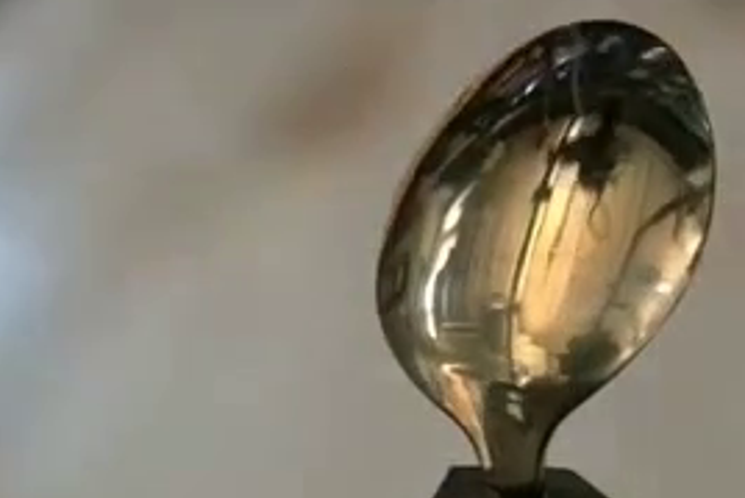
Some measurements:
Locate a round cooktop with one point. round cooktop not found
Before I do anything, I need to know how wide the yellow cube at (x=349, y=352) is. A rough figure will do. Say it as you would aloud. not visible
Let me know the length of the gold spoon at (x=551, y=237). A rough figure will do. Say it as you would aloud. five centimetres
